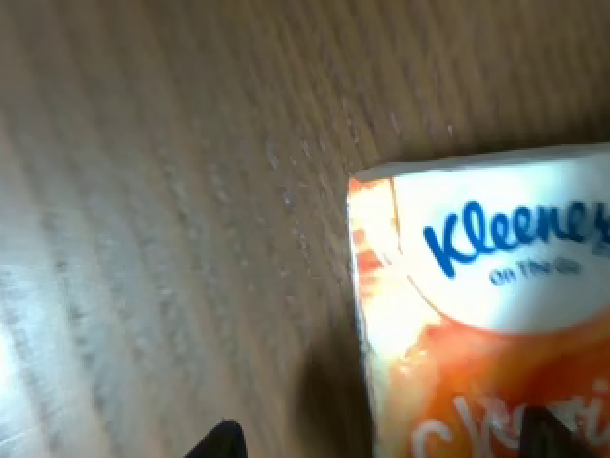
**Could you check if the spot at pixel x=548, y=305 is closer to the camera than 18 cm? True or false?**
true

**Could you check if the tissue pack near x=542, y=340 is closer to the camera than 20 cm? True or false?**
true

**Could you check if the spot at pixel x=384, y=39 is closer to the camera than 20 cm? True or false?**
true

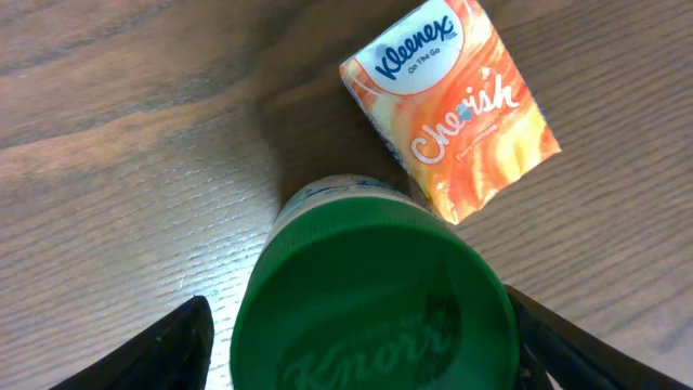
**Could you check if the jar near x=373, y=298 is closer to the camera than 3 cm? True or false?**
false

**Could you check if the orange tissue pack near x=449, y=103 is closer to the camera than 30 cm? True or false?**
true

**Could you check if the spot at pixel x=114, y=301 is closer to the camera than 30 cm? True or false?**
true

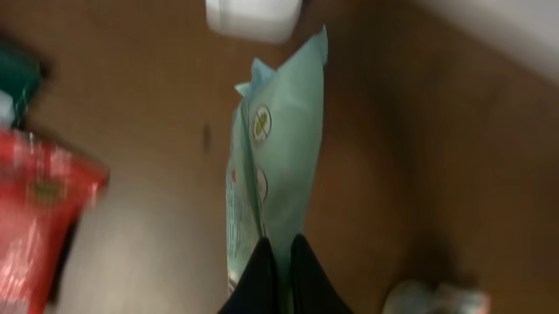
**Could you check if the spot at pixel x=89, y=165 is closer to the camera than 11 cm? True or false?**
false

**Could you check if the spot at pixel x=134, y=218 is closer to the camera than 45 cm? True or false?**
true

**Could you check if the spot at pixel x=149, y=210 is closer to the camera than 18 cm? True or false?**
false

